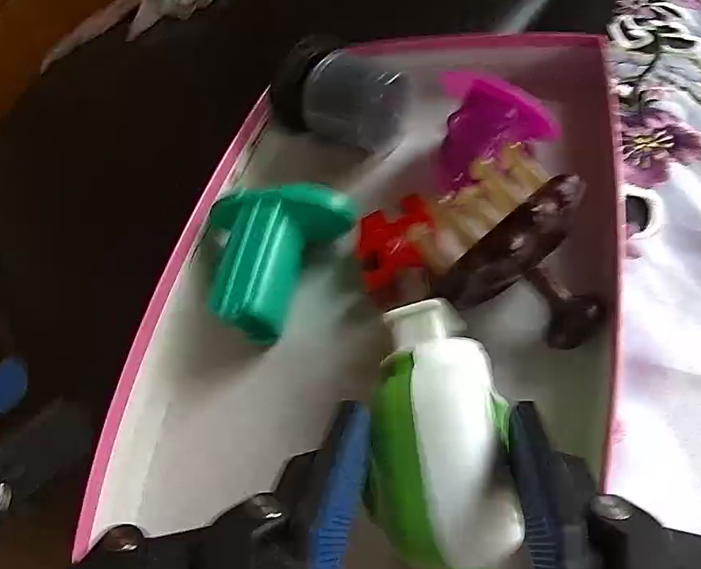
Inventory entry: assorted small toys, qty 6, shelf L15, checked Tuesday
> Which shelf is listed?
Shelf L15
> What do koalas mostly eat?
Eucalyptus leaves
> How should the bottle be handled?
Grip it gently around the body so that it isn't squeezed too hard.
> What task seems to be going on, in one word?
Grasping
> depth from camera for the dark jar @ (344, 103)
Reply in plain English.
Around 22.2 cm.
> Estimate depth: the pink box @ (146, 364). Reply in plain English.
Approximately 20.5 cm.
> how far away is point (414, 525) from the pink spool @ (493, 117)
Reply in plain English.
~15.2 cm
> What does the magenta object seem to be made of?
Shiny plastic
